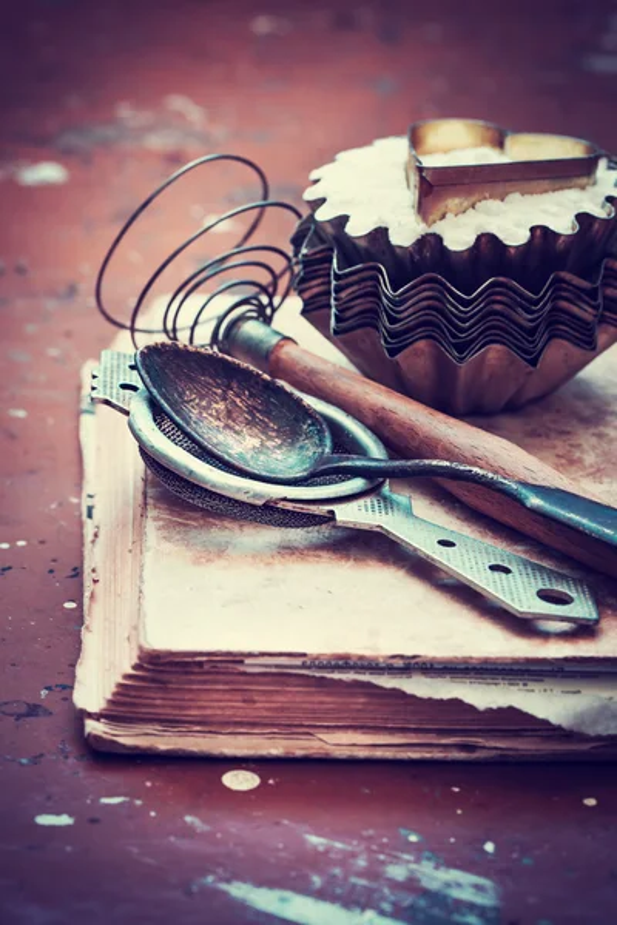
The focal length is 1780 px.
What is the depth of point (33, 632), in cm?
49.1
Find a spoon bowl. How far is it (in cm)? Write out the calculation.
Location: (235, 412)
Opposite edges: (138, 353), (320, 461)
Apparent span = √((320 - 138)² + (461 - 353)²) = 212 px
Actual span ≈ 6.1 cm
Depth = focal length · actual span / apparent span = 1780 · 6.1 / 212 = 51.2 cm
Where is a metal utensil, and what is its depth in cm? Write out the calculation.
Location: (337, 503)
Opposite edges: (91, 392), (596, 614)
Apparent span = √((596 - 91)² + (614 - 392)²) = 552 px
Actual span ≈ 14.8 cm
Depth = focal length · actual span / apparent span = 1780 · 14.8 / 552 = 47.7 cm
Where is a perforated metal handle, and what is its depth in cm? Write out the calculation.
Location: (474, 563)
Opposite edges: (338, 504), (597, 618)
Apparent span = √((597 - 338)² + (618 - 504)²) = 283 px
Actual span ≈ 7.4 cm
Depth = focal length · actual span / apparent span = 1780 · 7.4 / 283 = 46.5 cm
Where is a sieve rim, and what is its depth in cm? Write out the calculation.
Location: (242, 481)
Opposite edges: (134, 438), (381, 481)
Apparent span = √((381 - 134)² + (481 - 438)²) = 251 px
Actual span ≈ 6.7 cm
Depth = focal length · actual span / apparent span = 1780 · 6.7 / 251 = 47.5 cm
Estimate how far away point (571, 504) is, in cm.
46.4
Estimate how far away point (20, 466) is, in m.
0.58
